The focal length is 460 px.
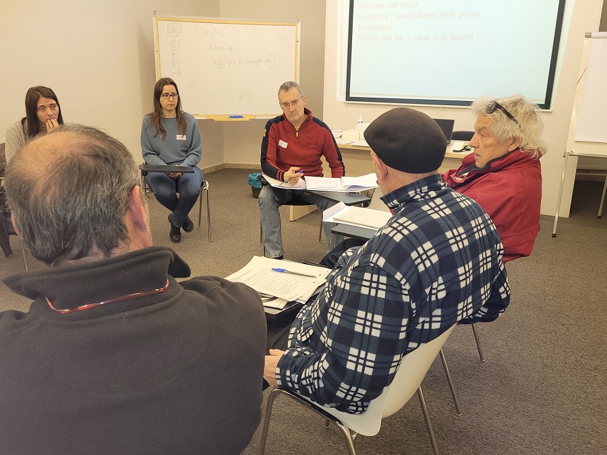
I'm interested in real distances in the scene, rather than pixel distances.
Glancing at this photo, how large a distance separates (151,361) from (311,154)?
2.75m

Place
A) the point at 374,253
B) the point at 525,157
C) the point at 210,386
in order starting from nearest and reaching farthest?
the point at 210,386, the point at 374,253, the point at 525,157

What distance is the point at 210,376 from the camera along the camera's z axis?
2.38 ft

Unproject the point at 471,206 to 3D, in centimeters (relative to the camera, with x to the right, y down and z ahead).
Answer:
(42, -5, 116)

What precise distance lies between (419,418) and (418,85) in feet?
12.4

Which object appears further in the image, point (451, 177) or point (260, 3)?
point (260, 3)

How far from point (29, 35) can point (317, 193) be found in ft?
9.55

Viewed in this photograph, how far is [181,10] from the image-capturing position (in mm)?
5508

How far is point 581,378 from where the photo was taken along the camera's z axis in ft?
6.91

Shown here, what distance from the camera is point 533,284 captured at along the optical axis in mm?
3039

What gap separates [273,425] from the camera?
183 cm

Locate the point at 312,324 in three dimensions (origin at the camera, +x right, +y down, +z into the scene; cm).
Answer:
(2, 25, 120)

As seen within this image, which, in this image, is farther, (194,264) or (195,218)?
(195,218)

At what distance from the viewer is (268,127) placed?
3.31 m

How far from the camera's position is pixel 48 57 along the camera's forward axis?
405cm

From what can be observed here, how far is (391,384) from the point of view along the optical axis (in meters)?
1.07

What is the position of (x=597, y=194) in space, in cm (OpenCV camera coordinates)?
(331, -37, 517)

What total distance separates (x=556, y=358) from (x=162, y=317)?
218 centimetres

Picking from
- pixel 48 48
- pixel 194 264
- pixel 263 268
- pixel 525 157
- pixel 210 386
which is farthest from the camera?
pixel 48 48

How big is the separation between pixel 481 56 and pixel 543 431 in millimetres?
3719

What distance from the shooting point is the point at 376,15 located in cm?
480

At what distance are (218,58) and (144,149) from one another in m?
1.87

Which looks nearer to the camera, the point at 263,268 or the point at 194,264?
the point at 263,268
